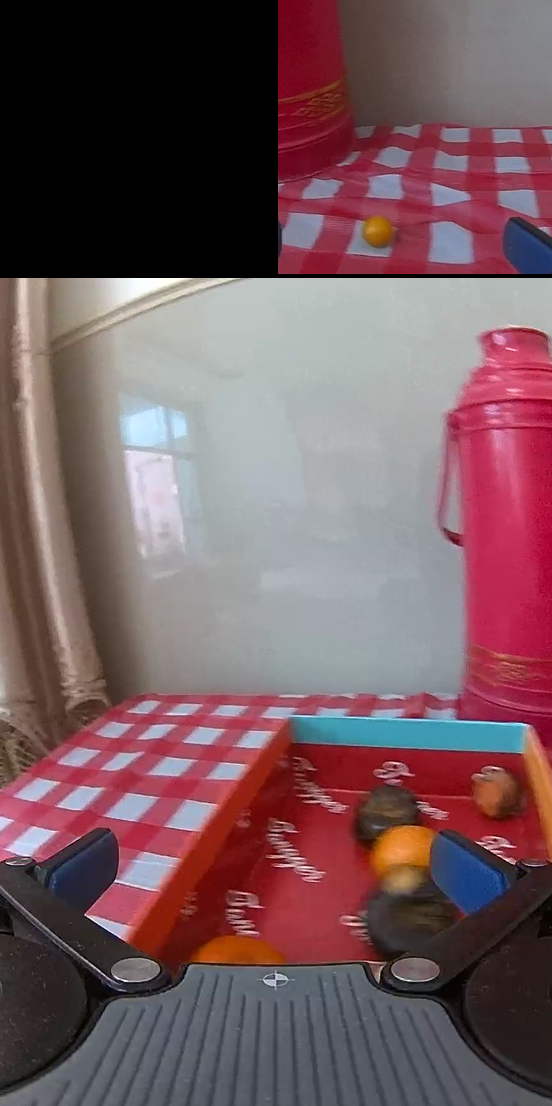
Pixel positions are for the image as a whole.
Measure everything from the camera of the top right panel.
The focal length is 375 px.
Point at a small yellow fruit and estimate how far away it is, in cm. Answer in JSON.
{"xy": [377, 230], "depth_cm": 24.3}
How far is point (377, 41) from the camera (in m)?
0.423
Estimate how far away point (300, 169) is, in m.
0.338
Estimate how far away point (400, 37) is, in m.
0.416
